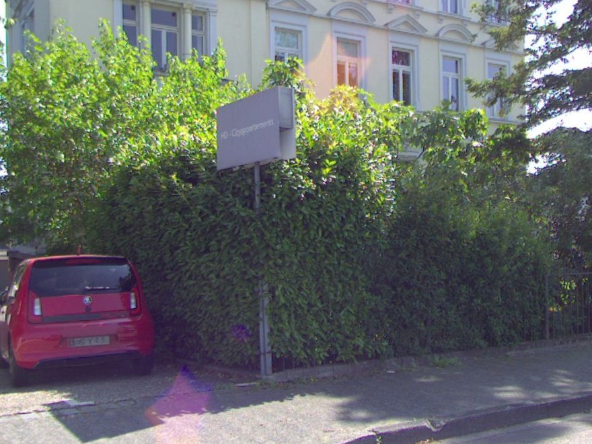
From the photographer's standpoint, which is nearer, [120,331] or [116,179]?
[120,331]

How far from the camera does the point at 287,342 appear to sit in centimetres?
721

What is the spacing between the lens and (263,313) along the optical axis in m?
7.02

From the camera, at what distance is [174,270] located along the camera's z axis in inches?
335

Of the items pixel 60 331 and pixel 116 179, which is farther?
pixel 116 179

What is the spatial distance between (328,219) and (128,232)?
13.0 ft

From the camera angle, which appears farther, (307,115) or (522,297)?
(522,297)

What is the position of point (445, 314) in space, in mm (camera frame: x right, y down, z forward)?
(1895, 1130, 8431)

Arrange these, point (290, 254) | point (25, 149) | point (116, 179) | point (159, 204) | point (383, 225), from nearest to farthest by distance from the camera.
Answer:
point (290, 254)
point (383, 225)
point (159, 204)
point (116, 179)
point (25, 149)

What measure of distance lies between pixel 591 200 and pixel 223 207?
6052mm

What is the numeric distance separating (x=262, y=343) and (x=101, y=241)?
4.71 meters

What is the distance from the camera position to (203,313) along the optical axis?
8.08 m

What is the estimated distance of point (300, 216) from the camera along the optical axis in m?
7.20

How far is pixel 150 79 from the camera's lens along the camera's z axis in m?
14.5

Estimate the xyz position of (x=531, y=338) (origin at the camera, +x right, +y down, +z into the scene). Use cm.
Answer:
(327, 156, 926)

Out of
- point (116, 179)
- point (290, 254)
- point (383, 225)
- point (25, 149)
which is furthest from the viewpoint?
point (25, 149)

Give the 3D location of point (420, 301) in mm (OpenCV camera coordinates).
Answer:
(1551, 960, 8282)

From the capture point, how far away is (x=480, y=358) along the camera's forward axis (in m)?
8.21

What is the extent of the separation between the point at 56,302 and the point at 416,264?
168 inches

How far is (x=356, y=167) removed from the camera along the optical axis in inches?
303

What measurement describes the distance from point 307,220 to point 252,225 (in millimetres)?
627

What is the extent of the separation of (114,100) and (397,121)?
5387mm

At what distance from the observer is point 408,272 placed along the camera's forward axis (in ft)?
26.5
